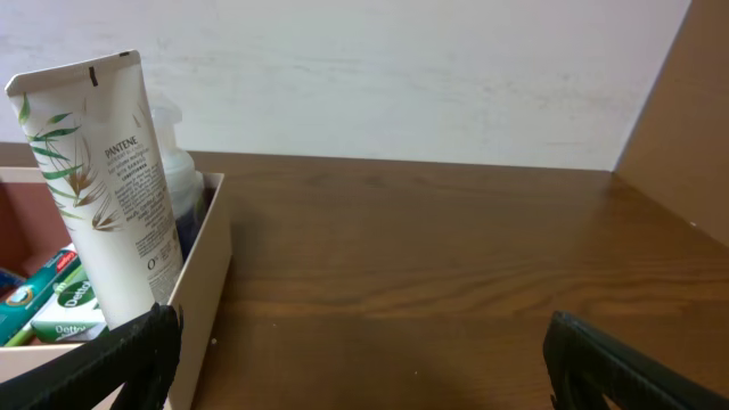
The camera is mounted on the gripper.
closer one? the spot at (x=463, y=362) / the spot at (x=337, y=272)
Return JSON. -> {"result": "spot at (x=463, y=362)"}
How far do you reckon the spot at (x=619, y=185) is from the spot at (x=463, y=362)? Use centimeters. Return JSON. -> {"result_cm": 52.2}
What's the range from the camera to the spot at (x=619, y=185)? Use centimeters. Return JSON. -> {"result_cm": 63.2}
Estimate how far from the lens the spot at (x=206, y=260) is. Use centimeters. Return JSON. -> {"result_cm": 27.6}
